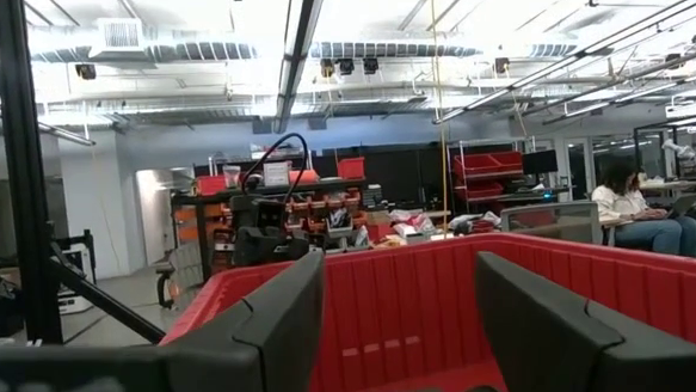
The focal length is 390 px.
the surface at (650,319) observed depth (meters) ... 0.35
Euclidean distance the surface at (246,129) to the surface at (512,163) (meters) ... 3.55
farther object (the surface at (358,164) | the surface at (562,262)) ... surface at (358,164)
estimated 3D distance, the surface at (358,164) to the surface at (562,262) (meters) ... 1.98
the surface at (512,163) camera distance (meters) ... 4.70
z offset the surface at (246,129) from the surface at (370,262) (meters) ... 4.84
